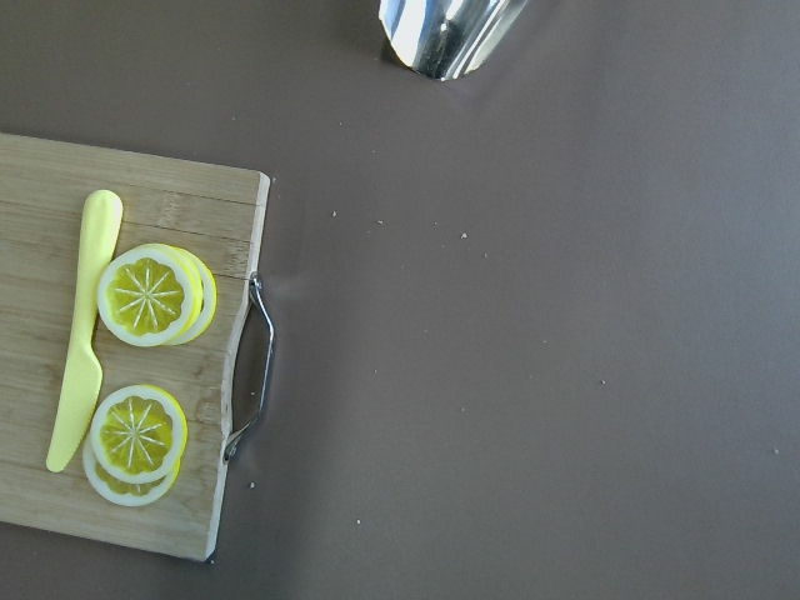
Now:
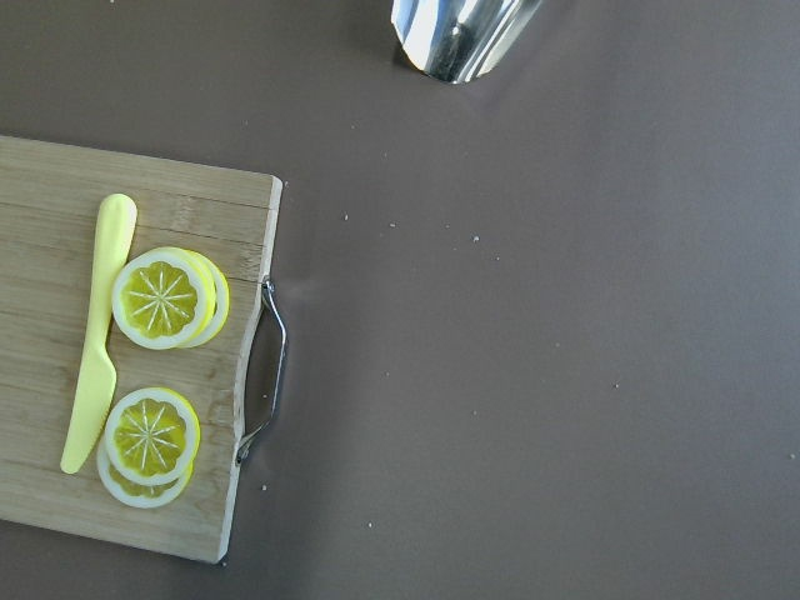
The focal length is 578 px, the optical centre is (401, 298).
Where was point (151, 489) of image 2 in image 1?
[138, 487]
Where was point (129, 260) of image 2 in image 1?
[115, 257]
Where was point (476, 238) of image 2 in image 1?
[465, 235]
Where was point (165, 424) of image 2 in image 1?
[152, 421]
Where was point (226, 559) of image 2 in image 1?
[214, 557]
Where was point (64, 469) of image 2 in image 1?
[49, 467]
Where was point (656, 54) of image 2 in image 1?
[643, 52]
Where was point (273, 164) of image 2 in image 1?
[260, 160]
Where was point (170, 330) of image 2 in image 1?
[156, 327]
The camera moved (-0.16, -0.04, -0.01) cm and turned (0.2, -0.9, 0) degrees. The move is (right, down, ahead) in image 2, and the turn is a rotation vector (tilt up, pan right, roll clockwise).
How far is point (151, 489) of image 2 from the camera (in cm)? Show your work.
Same point in image 1: (138, 487)
Lens distortion: small
With the camera's turn undone = (138, 487) rotated by (-0.2, 0.9, 0) degrees = (149, 488)
Disparity in x = 149 - 151 = -2 px, too small to triangulate
Estimated depth ≈ 35.0 cm
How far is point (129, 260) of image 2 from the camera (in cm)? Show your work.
Same point in image 1: (115, 257)
Lens distortion: small
With the camera's turn undone = (115, 257) rotated by (-0.2, 0.9, 0) degrees = (126, 259)
Disparity in x = 126 - 129 = -3 px, too small to triangulate
Estimated depth ≈ 35.1 cm
